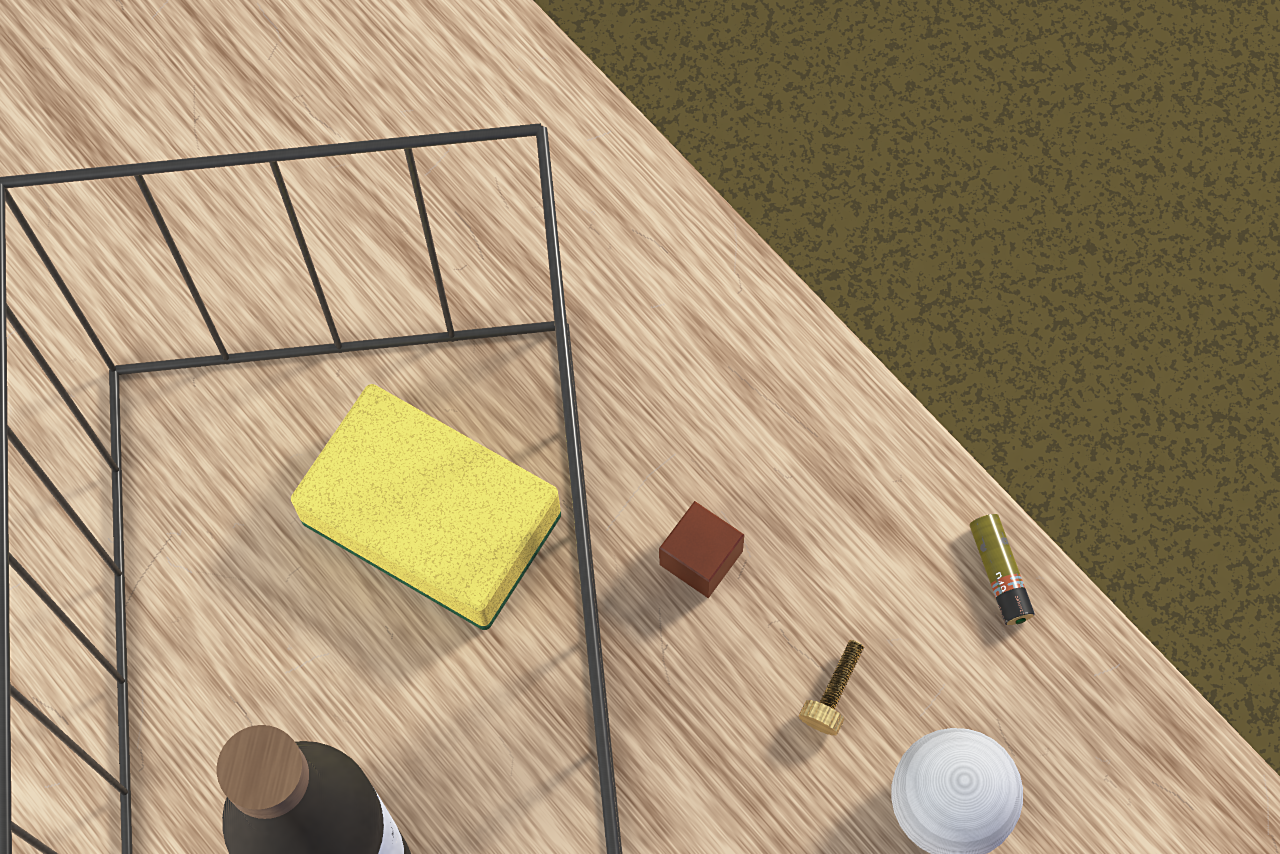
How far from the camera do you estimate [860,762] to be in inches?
41.22

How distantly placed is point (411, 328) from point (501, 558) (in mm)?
140

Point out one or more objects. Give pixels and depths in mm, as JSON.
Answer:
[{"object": "battery", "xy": [1002, 569], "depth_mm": 1062}, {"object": "bolt", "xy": [825, 709], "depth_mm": 1036}]

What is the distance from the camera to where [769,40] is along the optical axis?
223.1 cm

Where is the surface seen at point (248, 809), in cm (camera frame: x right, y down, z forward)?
(-13.6, 13.3, 81.2)

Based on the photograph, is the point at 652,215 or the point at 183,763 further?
the point at 652,215

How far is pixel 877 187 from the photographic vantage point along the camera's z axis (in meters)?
2.176

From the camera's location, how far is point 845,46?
222.8 centimetres

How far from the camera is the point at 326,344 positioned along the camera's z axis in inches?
43.91

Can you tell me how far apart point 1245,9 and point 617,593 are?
1386mm

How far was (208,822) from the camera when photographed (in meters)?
1.042

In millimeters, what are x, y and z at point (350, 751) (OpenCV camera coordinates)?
(-131, 146, 1052)

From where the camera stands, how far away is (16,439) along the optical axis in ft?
2.969

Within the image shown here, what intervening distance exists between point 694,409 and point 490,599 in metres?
0.142

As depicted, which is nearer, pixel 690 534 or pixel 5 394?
pixel 5 394

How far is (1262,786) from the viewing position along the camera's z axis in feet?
3.414

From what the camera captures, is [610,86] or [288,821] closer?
[288,821]

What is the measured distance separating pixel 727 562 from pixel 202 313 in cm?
26.4
